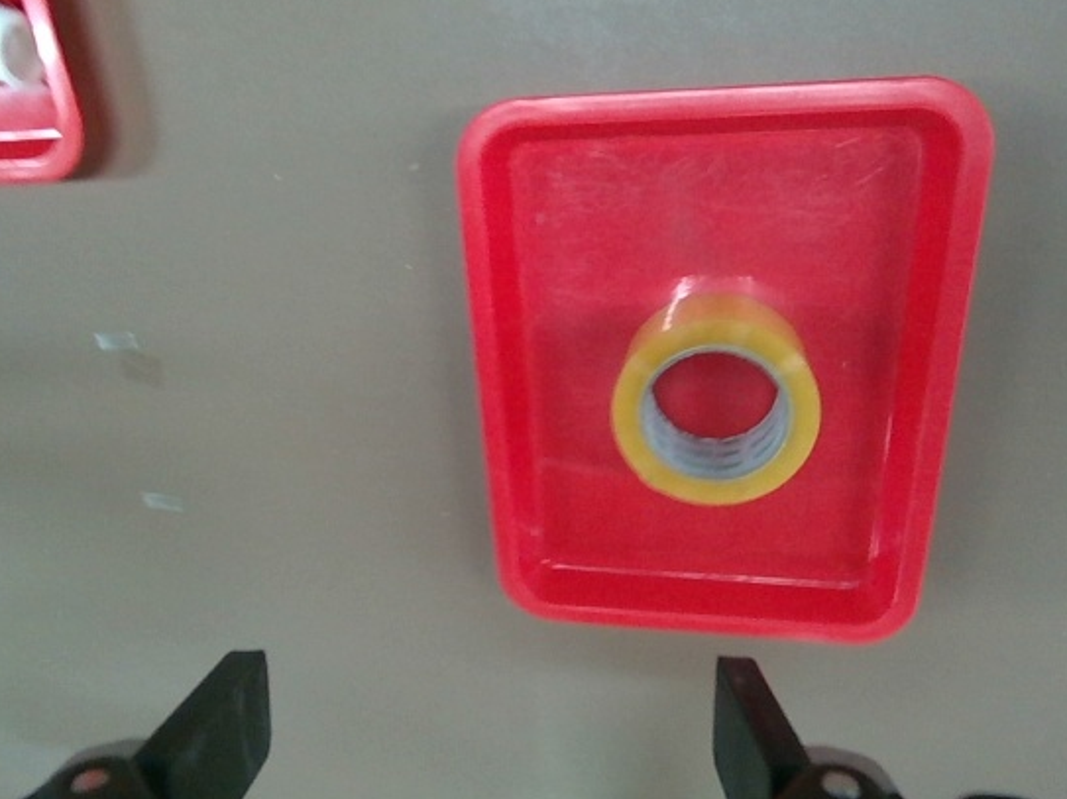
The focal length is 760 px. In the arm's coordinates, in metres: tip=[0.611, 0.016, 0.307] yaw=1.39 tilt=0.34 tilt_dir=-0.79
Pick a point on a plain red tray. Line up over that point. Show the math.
Plain red tray: pixel (505, 415)
Spot straight below the gripper: (630, 299)
Gap right in the picture ≈ -0.072 m
Gap up in the picture ≈ -0.070 m
Picture right, in the arm's axes = (cos(yaw), sin(yaw)) = (cos(1.39), sin(1.39)) = (0.180, 0.984)
Picture up, in the arm's axes = (-sin(yaw), cos(yaw)) = (-0.984, 0.180)
Move = gap right · picture right + gap up · picture up = -0.072 · (0.180, 0.984) + (-0.070) · (-0.984, 0.180) = (0.056, -0.083) m
New position = tip + move = (0.611, 0.016) + (0.056, -0.083) = (0.667, -0.067) m
Distance to move = √(0.056² + (-0.083)²) = 0.100 m
Lined up before moving (within 0.02 m)? 0.100 ≥ 0.02, so no
